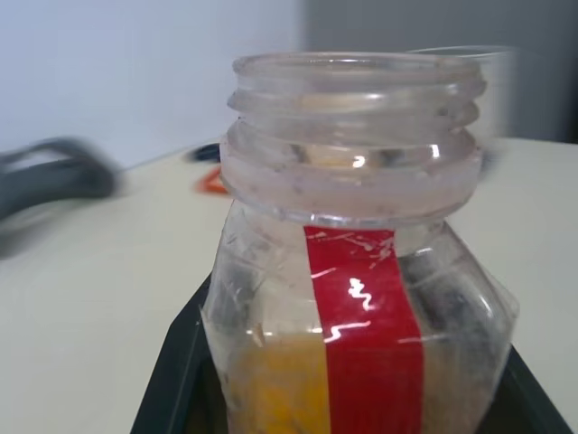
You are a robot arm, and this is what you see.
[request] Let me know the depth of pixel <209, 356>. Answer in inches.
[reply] 2.5
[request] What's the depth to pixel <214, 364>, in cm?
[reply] 6.3
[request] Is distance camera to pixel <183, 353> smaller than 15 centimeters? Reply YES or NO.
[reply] YES
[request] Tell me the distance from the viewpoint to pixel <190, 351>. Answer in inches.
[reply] 2.5
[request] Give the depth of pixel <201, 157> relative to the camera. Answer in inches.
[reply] 24.0
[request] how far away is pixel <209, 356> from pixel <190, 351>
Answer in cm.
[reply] 0.3
